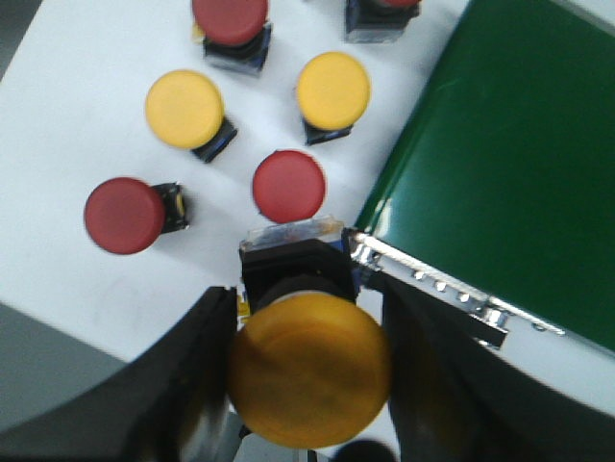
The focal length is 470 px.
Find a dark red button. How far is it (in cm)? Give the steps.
Location: (289, 187)
Edge pixels: (253, 186), (325, 186)
Span in pixels = 325 - 253 = 72 px
Actual span ≈ 3.7 cm
Distance from the camera = focal length × actual span / span in pixels = 470 × 3.7 / 72 = 24.2 cm
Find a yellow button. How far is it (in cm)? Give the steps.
Location: (184, 106)
Edge pixels: (157, 81), (212, 137)
Span in pixels = √((212 - 157)² + (137 - 81)²) = 78 px
Actual span ≈ 3.8 cm
Distance from the camera = focal length × actual span / span in pixels = 470 × 3.8 / 78 = 22.9 cm
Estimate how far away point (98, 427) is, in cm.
6.1
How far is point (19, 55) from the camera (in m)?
0.300
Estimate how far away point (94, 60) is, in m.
0.303
